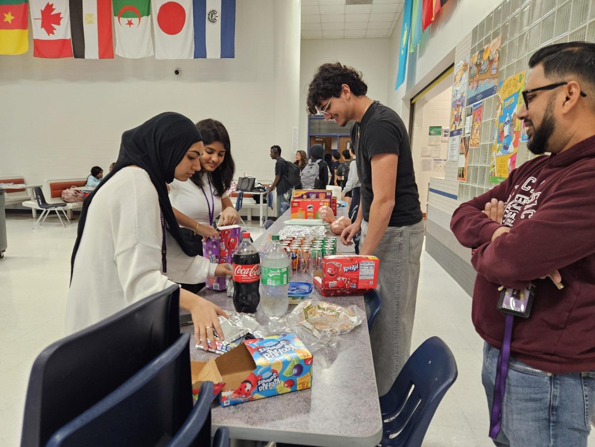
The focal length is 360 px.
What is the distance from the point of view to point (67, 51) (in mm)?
7723

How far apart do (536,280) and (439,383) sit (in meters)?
0.41

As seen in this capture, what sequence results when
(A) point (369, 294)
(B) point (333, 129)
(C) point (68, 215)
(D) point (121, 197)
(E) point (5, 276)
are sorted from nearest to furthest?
(D) point (121, 197)
(A) point (369, 294)
(E) point (5, 276)
(C) point (68, 215)
(B) point (333, 129)

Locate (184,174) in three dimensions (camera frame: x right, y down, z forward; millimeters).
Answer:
(-418, -182, 1339)

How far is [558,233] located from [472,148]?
3.12 m

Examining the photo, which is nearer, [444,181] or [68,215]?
[444,181]

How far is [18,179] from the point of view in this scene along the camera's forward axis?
346 inches

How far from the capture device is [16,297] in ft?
12.3

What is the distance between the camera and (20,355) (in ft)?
8.68

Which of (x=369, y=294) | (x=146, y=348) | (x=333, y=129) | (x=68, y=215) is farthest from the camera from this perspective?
(x=333, y=129)

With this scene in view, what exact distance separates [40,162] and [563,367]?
10.8 m

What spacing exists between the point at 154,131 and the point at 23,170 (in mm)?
10032

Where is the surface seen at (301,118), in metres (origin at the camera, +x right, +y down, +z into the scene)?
(0.13, -3.29, 11.45)

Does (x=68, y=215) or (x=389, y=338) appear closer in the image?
(x=389, y=338)

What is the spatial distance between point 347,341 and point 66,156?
986 cm

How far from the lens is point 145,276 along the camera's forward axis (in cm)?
102

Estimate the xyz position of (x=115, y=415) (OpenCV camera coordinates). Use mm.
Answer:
(-240, 253, 479)

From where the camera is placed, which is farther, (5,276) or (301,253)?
(5,276)

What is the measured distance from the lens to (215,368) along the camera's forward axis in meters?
0.89

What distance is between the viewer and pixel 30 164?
892 centimetres

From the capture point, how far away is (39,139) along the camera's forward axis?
8.81 metres

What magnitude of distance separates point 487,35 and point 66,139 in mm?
9151

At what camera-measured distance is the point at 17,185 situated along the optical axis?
27.9 feet
